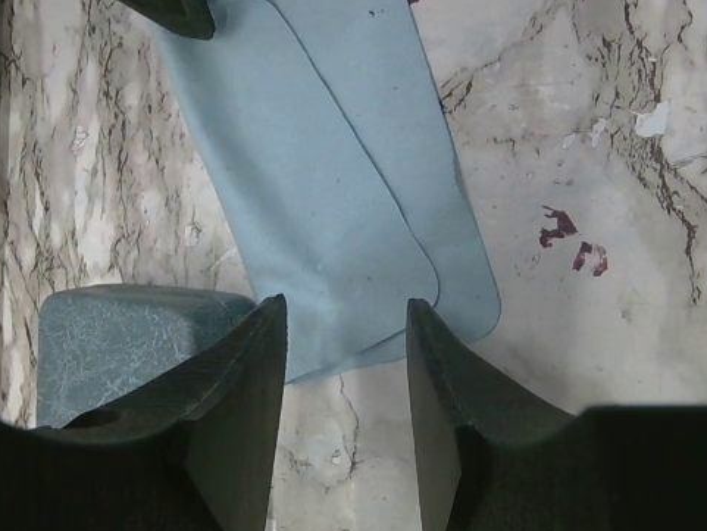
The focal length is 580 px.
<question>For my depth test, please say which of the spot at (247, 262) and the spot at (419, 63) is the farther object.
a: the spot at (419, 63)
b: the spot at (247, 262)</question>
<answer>b: the spot at (247, 262)</answer>
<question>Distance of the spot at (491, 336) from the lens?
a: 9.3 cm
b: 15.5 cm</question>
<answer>b: 15.5 cm</answer>
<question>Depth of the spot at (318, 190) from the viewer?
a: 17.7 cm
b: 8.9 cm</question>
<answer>a: 17.7 cm</answer>
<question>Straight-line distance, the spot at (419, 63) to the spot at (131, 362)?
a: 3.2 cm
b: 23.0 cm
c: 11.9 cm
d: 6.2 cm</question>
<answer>c: 11.9 cm</answer>
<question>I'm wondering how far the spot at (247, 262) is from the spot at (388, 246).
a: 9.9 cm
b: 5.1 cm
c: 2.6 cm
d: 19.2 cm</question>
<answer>b: 5.1 cm</answer>
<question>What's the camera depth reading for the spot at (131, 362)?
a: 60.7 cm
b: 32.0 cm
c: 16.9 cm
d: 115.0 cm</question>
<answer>c: 16.9 cm</answer>
